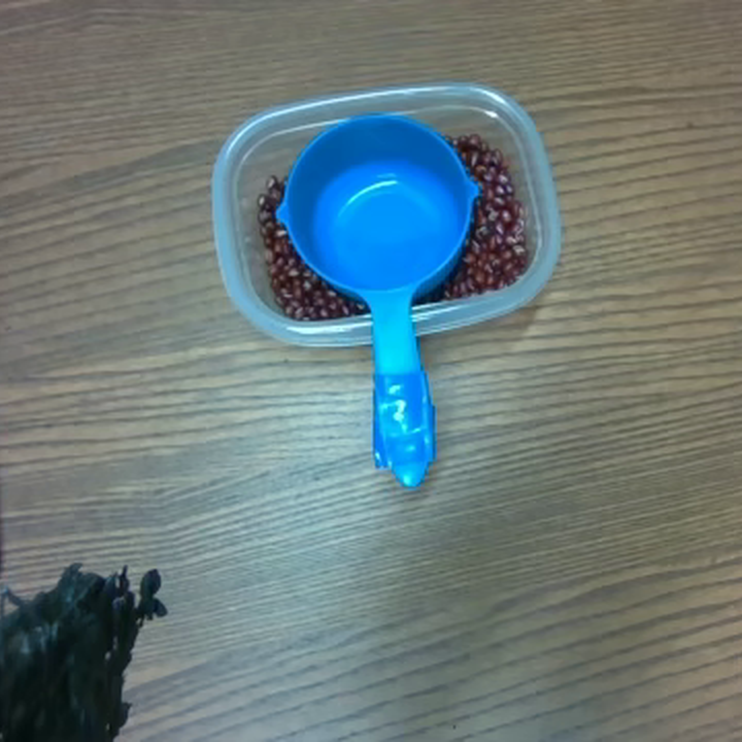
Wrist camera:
Q1. As seen by the hand camera, should the hand move up or down to line up on the bowl seen at column 462, row 110?
A1. Up.

Q2. Determine the axial distance between the fingertips and the small blue scoop seen at column 376, row 213.
A2. Approx. 28.5 cm.

Q3. Is it a move to the right to line the TCP up with the small blue scoop seen at column 376, row 213?
A3. No.

Q4. Please tell me the depth of the bowl seen at column 462, row 110 as seen from the camera.
A4. Approx. 33.6 cm.

